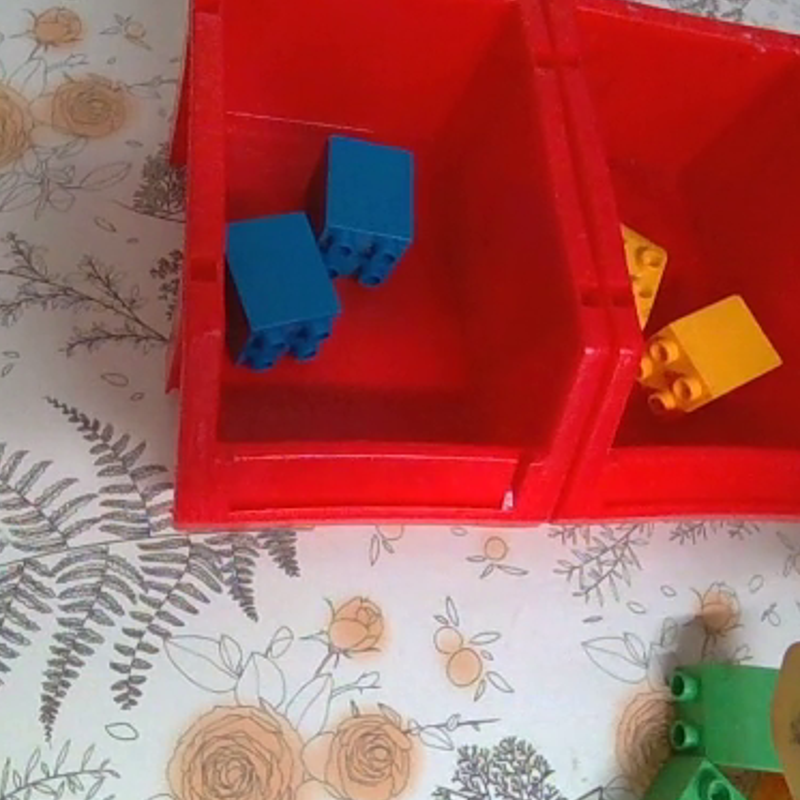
If the arm reached for the image centre instead of the yellow brick at (710, 352), which way would it need to shift to reach the yellow brick at (710, 352), right or left? Right.
In the picture, is moving to the green lego at (721, 723) from the centre a move towards or away from the right edge? Towards.
Moving the green lego at (721, 723) away from the photo's centre by pushing: which side is the pusher on, right or left? Left.
